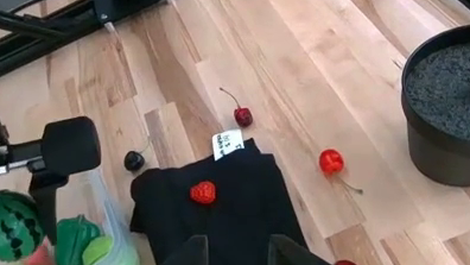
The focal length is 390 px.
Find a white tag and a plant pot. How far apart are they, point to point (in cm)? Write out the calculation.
White tag: pixel (227, 140), depth ≈ 45.0 cm
Plant pot: pixel (458, 161), depth ≈ 30.5 cm
Gap in the image plane ≈ 18.0 cm
Depth gap = 45.0 - 30.5 = 14.5 cm
Straight-line distance = sqrt(gap in the image plane^2 + depth gap^2) = sqrt(18.0^2 + 14.5^2) = 23.1 cm
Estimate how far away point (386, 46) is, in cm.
45.9
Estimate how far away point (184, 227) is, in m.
0.397
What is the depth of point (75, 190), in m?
0.478
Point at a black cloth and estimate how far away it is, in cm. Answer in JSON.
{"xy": [251, 212], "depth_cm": 39.1}
